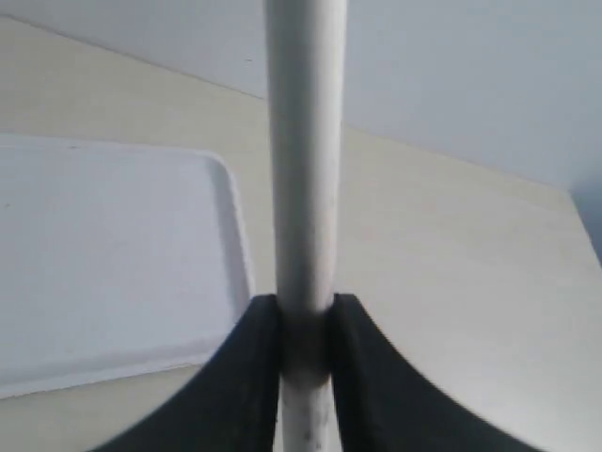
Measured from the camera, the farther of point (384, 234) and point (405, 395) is point (384, 234).
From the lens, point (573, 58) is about 48 cm away.
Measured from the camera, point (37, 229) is 34 cm away.
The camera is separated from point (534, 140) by 59 cm.
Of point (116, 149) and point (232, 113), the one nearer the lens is point (116, 149).
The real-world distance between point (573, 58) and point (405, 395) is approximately 52 cm.
